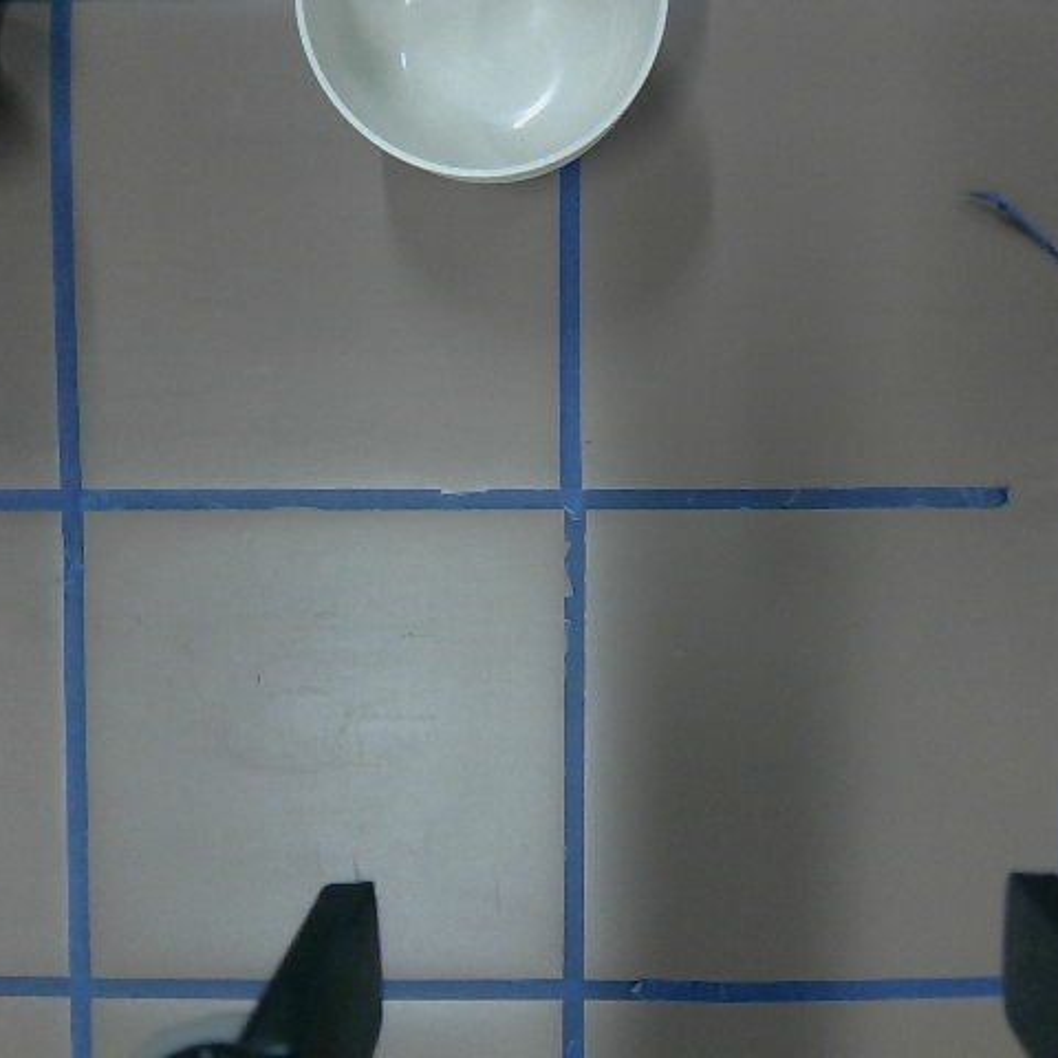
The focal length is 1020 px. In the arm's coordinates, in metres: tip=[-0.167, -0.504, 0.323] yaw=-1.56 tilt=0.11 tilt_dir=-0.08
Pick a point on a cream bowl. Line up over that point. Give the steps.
Cream bowl: at (481, 78)
Spot straight below the gripper: (631, 652)
Offset right in the picture ≈ -0.065 m
Offset up in the picture ≈ 0.270 m
Picture right, in the arm's axes = (cos(yaw), sin(yaw)) = (cos(-1.56), sin(-1.56)) = (0.011, -1.000)
Picture up, in the arm's axes = (-sin(yaw), cos(yaw)) = (1.000, 0.011)
Move = offset right × picture right + offset up × picture up = -0.065 × (0.011, -1.000) + 0.270 × (1.000, 0.011) = (0.269, 0.068) m
Target = tip + move = (-0.167, -0.504) + (0.269, 0.068) = (0.102, -0.436) m
Distance to move = √(0.269² + 0.068²) = 0.277 m
Lined up already (within 0.02 m)? 0.277 ≥ 0.02, so no
